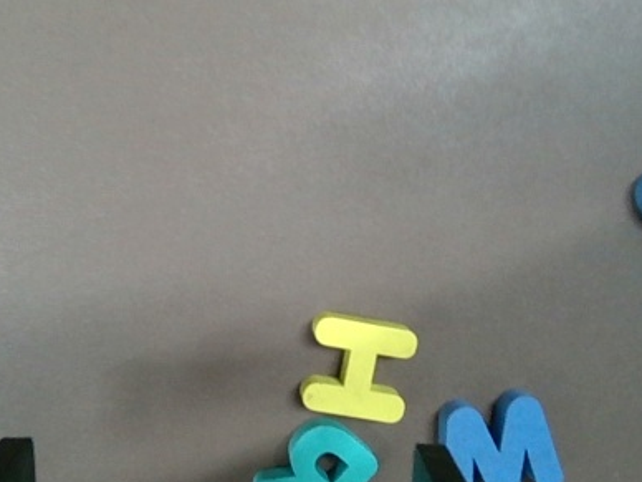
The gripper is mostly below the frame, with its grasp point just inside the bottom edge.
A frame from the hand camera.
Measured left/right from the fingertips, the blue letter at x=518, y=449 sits 9.0 cm to the right.
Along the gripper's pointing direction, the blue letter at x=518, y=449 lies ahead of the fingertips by 3.5 cm.
